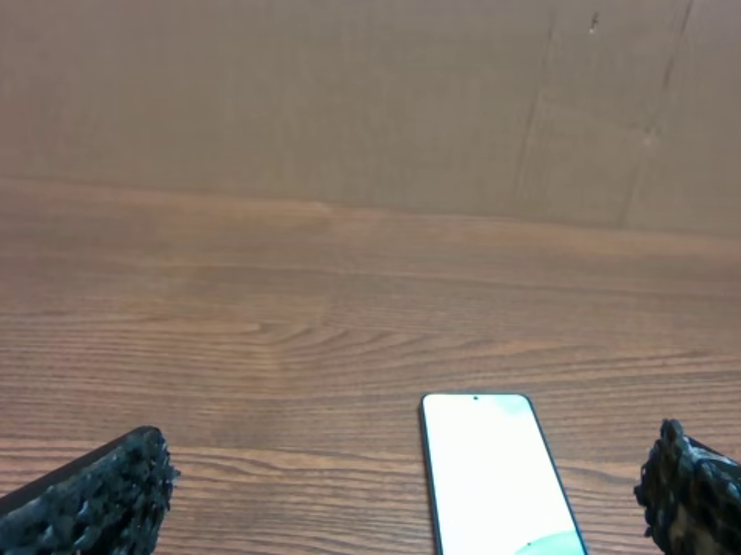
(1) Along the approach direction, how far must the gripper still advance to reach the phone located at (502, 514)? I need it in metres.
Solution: 0.112 metres
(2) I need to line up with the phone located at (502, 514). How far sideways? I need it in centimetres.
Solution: right 4.6 centimetres
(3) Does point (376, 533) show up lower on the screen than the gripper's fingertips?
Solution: yes
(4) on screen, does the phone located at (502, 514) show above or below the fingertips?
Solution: below
